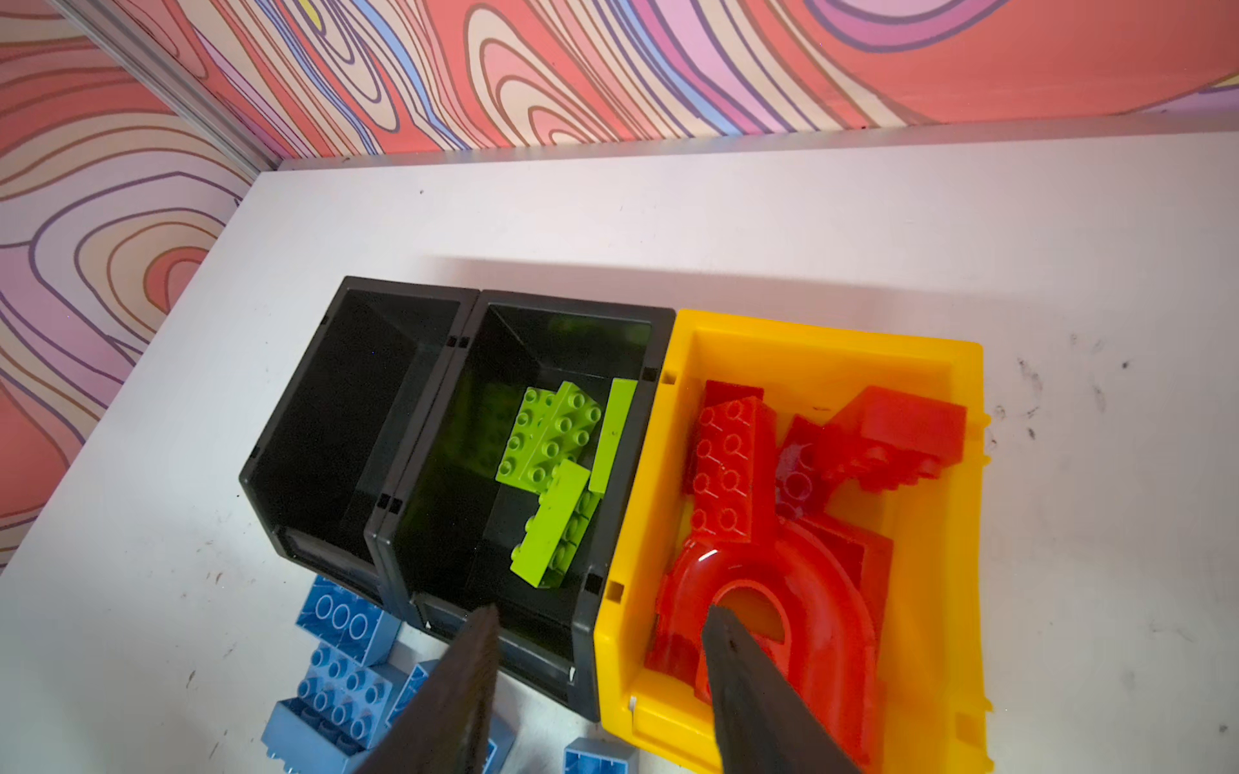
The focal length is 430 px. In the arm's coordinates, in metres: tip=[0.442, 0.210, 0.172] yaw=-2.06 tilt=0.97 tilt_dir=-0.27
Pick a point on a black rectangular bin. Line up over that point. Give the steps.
Black rectangular bin: at (445, 530)
Going straight down, the gripper lands at: (679, 624)
Gap right in the picture ~ -0.126 m
Gap up in the picture ~ 0.046 m
Picture right, in the arm's axes = (cos(yaw), sin(yaw)) = (cos(-2.06), sin(-2.06)) = (-0.470, -0.883)
Picture up, in the arm's axes = (-sin(yaw), cos(yaw)) = (0.883, -0.470)
Move = gap right * picture right + gap up * picture up = -0.126 * (-0.470, -0.883) + 0.046 * (0.883, -0.470) = (0.100, 0.090) m
Target = tip + move = (0.442, 0.210) + (0.100, 0.090) = (0.542, 0.300) m
Distance to move = sqrt(0.100**2 + 0.090**2) = 0.135 m
Already lined up (within 0.02 m)? 0.135 >= 0.02, so no
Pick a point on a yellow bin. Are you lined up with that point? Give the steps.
Yellow bin: at (810, 366)
Going straight down, the gripper lands at: (679, 624)
Gap right in the picture ~ 0.075 m
Gap up in the picture ~ 0.097 m
Picture right, in the arm's axes = (cos(yaw), sin(yaw)) = (cos(-2.06), sin(-2.06)) = (-0.470, -0.883)
Picture up, in the arm's axes = (-sin(yaw), cos(yaw)) = (0.883, -0.470)
Move = gap right * picture right + gap up * picture up = 0.075 * (-0.470, -0.883) + 0.097 * (0.883, -0.470) = (0.050, -0.112) m
Target = tip + move = (0.442, 0.210) + (0.050, -0.112) = (0.492, 0.098) m
Distance to move = sqrt(0.050**2 + (-0.112)**2) = 0.123 m
Lined up (within 0.02 m)? 0.123 >= 0.02, so no
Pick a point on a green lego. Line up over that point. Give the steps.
Green lego: at (621, 385)
Going straight down, the gripper lands at: (679, 624)
Gap right in the picture ~ -0.020 m
Gap up in the picture ~ 0.117 m
Picture right, in the arm's axes = (cos(yaw), sin(yaw)) = (cos(-2.06), sin(-2.06)) = (-0.470, -0.883)
Picture up, in the arm's axes = (-sin(yaw), cos(yaw)) = (0.883, -0.470)
Move = gap right * picture right + gap up * picture up = -0.020 * (-0.470, -0.883) + 0.117 * (0.883, -0.470) = (0.113, -0.037) m
Target = tip + move = (0.442, 0.210) + (0.113, -0.037) = (0.555, 0.173) m
Distance to move = sqrt(0.113**2 + (-0.037)**2) = 0.119 m
Already lined up (within 0.02 m)? 0.119 >= 0.02, so no
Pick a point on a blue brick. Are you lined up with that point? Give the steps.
Blue brick: at (342, 619)
Going straight down, the gripper lands at: (679, 624)
Gap right in the picture ~ -0.213 m
Gap up in the picture ~ 0.004 m
Picture right, in the arm's axes = (cos(yaw), sin(yaw)) = (cos(-2.06), sin(-2.06)) = (-0.470, -0.883)
Picture up, in the arm's axes = (-sin(yaw), cos(yaw)) = (0.883, -0.470)
Move = gap right * picture right + gap up * picture up = -0.213 * (-0.470, -0.883) + 0.004 * (0.883, -0.470) = (0.104, 0.186) m
Target = tip + move = (0.442, 0.210) + (0.104, 0.186) = (0.546, 0.396) m
Distance to move = sqrt(0.104**2 + 0.186**2) = 0.213 m
Lined up (within 0.02 m)? 0.213 >= 0.02, so no
